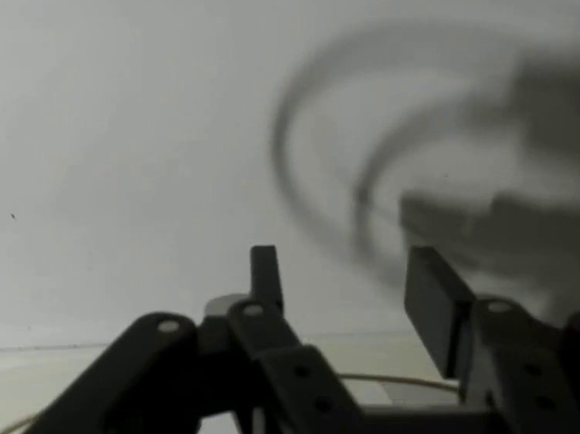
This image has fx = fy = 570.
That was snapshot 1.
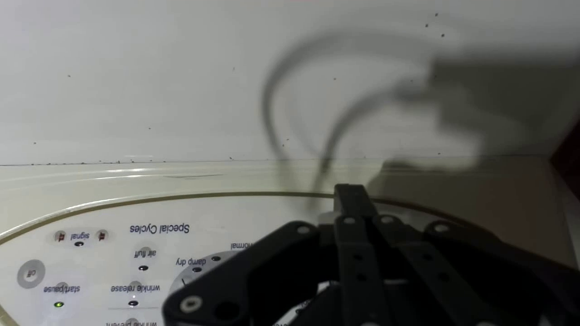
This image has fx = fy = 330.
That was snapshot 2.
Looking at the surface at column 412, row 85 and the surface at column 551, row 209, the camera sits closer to the surface at column 412, row 85.
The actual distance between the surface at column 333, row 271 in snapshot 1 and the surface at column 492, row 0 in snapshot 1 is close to 17.4 centimeters.
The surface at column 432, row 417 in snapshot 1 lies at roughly 9.7 centimeters from the camera.
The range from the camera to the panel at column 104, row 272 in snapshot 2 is 22.5 centimeters.
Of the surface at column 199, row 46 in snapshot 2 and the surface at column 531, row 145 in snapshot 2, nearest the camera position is the surface at column 199, row 46 in snapshot 2.
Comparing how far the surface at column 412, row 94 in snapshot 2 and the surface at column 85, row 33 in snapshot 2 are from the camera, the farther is the surface at column 412, row 94 in snapshot 2.
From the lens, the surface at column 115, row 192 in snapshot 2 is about 24.3 centimeters away.
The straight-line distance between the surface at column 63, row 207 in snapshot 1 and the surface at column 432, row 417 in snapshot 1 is 25.1 centimeters.
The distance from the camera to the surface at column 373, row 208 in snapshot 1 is 31.7 centimeters.
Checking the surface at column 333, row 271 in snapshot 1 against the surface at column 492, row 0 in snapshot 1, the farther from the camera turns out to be the surface at column 333, row 271 in snapshot 1.
